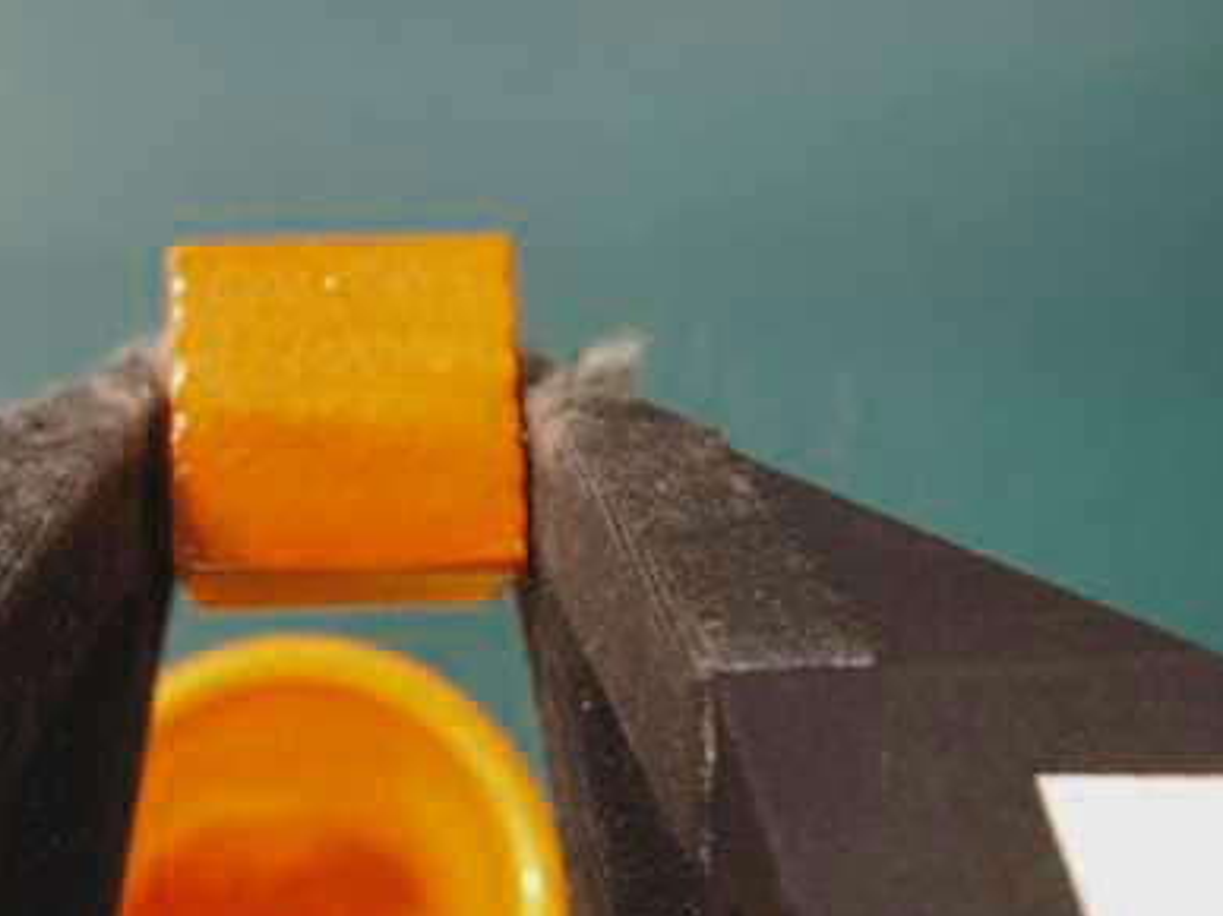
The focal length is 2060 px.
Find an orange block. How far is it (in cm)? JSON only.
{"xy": [339, 409], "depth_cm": 15.1}
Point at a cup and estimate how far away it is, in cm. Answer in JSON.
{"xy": [330, 835], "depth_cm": 28.4}
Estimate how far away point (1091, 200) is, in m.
0.371
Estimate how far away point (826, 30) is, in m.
0.384
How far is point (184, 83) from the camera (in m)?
0.360
